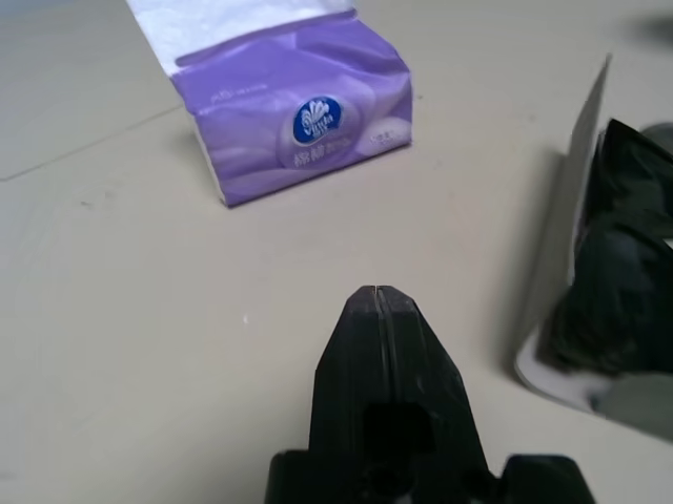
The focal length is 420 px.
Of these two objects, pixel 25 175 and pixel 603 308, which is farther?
pixel 25 175

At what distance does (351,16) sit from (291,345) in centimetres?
18.5

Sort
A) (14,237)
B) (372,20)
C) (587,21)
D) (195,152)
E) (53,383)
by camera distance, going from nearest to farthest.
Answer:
1. (53,383)
2. (14,237)
3. (195,152)
4. (587,21)
5. (372,20)

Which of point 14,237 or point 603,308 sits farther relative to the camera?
point 14,237

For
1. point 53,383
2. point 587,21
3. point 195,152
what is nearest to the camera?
point 53,383

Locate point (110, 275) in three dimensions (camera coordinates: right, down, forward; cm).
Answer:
(-11.3, 1.0, 20.4)

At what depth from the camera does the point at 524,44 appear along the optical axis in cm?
34.4

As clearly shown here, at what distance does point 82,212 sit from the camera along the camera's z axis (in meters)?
0.245

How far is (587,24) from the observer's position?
1.180 ft

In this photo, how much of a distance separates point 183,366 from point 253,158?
109 millimetres

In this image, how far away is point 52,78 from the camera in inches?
17.03

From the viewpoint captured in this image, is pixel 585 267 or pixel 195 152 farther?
pixel 195 152

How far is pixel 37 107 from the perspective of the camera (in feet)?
1.238

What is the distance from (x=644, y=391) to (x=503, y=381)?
0.040m

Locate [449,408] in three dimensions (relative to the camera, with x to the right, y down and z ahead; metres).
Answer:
(0.021, 0.029, 0.079)

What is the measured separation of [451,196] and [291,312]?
0.105 meters

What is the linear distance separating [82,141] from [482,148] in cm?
29.4

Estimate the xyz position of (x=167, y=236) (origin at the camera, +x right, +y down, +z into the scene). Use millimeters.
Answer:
(-91, -10, 220)

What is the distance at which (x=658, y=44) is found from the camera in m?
0.313

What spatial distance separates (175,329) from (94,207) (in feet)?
0.406

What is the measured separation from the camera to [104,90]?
15.24 inches

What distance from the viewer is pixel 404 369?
0.281 ft

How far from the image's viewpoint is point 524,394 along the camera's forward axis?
138 millimetres
